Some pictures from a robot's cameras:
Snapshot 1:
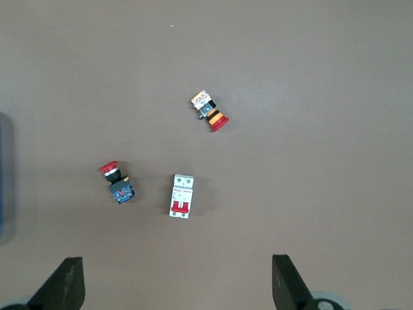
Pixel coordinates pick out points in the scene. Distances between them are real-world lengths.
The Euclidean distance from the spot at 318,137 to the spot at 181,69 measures 30cm.
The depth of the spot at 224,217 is 65cm.
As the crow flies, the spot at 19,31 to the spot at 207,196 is 48cm.
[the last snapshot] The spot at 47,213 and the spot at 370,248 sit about 66cm from each other.
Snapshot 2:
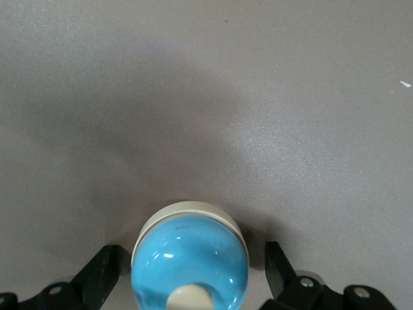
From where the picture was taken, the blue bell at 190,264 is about 11cm away.
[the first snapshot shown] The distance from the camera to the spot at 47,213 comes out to 63cm.
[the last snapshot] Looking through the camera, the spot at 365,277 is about 15cm away.
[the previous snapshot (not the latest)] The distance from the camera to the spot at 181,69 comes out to 62cm.
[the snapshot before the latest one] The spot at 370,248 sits 68cm from the camera.
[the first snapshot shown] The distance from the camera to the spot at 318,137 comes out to 65cm.
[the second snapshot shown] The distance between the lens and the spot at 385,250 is 15cm.
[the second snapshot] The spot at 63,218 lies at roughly 14cm from the camera.
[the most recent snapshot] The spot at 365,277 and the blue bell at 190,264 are 11cm apart.
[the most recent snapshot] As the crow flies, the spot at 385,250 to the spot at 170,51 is 17cm.
